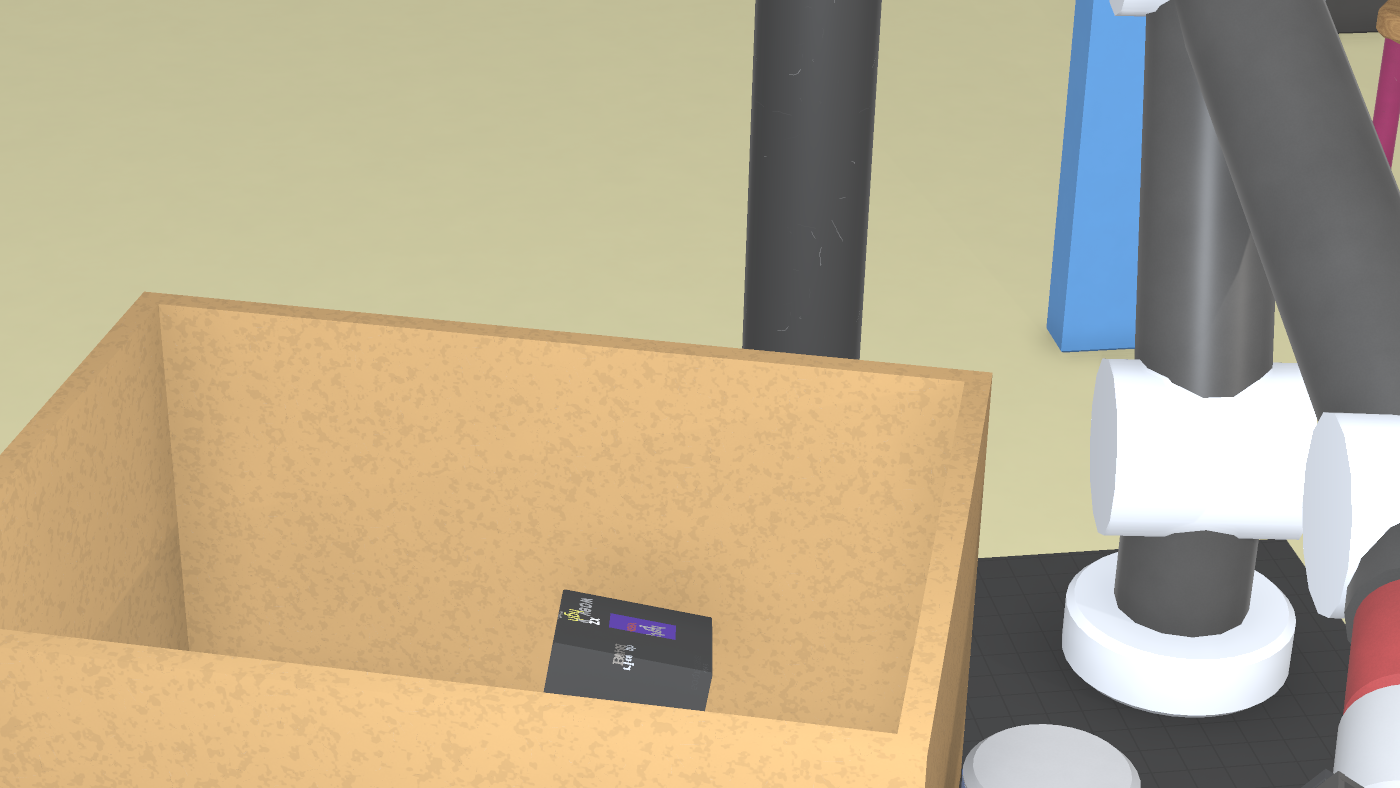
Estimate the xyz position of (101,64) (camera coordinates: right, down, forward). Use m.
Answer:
(-0.911, -0.501, 3.892)

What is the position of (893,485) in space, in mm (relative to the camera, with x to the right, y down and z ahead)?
(89, 42, 1170)

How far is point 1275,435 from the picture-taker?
1.243 m

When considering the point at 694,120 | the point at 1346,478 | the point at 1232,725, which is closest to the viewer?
the point at 1346,478

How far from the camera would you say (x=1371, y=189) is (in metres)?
1.154

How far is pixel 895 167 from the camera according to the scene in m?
3.583

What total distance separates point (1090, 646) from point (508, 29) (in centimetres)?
289.5

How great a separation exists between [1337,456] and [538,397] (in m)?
0.359

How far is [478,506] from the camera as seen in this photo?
1.214 meters

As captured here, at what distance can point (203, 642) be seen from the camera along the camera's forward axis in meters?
1.280

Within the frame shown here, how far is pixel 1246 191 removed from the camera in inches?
46.72

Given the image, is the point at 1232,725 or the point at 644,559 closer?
the point at 644,559

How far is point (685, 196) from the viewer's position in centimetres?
347.8

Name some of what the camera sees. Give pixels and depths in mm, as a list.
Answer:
- box (630,653): 1127 mm

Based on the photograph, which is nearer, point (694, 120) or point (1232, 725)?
point (1232, 725)

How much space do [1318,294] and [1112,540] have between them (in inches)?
61.57

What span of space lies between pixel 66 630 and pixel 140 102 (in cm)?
273.8

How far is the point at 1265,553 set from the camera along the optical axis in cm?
144.1
